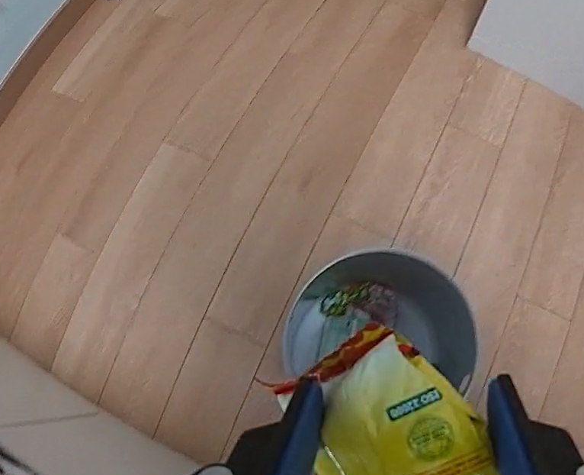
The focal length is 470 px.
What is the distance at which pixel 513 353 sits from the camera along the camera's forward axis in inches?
27.80

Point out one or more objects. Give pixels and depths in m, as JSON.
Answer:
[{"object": "wooden floor", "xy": [251, 98], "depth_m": 0.879}, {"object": "bin", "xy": [447, 298], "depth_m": 0.525}, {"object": "bed", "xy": [43, 412], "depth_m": 0.538}, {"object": "yellow snack wrapper", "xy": [417, 463], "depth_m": 0.108}]

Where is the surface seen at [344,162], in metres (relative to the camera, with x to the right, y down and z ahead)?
(0.091, -0.135, 0.825)

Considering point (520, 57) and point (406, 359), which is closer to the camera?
point (406, 359)

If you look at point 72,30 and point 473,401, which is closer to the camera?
point 473,401

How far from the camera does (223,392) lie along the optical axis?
0.728m

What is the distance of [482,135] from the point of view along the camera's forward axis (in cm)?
82.4

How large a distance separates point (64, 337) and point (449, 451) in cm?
82.8

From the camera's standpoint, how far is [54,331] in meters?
0.782

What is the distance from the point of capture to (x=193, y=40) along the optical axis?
0.937 meters

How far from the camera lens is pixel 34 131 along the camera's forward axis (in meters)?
0.911

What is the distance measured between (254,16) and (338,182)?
44.4cm

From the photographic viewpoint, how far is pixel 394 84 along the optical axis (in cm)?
86.7

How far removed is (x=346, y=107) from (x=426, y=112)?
0.153 m

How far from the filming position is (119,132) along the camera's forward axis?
0.884m

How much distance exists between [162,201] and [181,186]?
43 millimetres

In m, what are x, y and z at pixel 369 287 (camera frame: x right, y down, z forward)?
(0.120, 0.078, 0.715)

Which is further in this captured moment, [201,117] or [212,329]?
[201,117]
